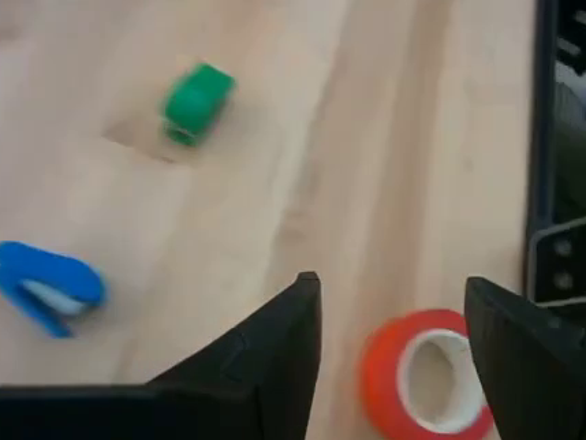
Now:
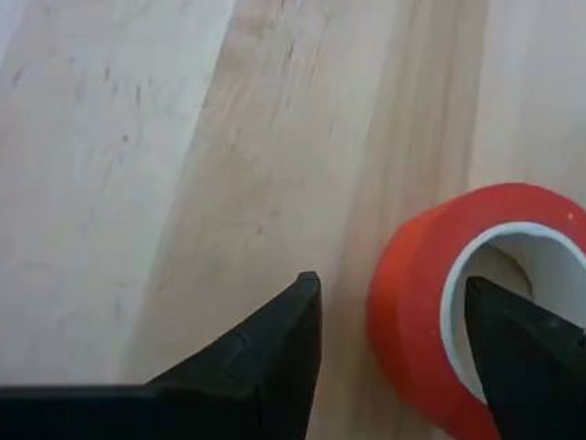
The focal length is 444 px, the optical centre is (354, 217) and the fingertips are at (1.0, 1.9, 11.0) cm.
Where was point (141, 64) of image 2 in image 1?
[235, 237]
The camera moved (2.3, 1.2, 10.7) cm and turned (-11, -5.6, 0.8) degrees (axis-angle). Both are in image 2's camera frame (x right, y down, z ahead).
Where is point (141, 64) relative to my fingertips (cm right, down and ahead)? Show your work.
In image 1: (235, 237)
Lens distortion: small
Corrected for the turn = (235, 237) rotated by (11, 5.6, -0.8) degrees = (279, 153)
Shift in x = 279 - 141 = 138 px
Pixels from centre = 279 - 354 = -75 px
Depth = (focal length * move right - pixels from centre * move ahead) / shift = (444 * 2.3 - (-75) * 10.7) / 138 = (1021.2 - (-802.5)) / 138 = 1823.7 / 138 = 13.2 cm
Right of the camera = (x - centre x) * depth / focal length = (141 - 354) * 13.2 / 444 = -6.3 cm
Down from the camera = (y - centre y) * depth / focal length = (64 - 217) * 13.2 / 444 = -4.5 cm
From the fingertips = (right, down, depth) - fingertips = (-6.3, -4.5, 13.2) - (1.0, 1.9, 11.0) = (-7.3, -6.4, 2.2) cm
Between the fingers? no
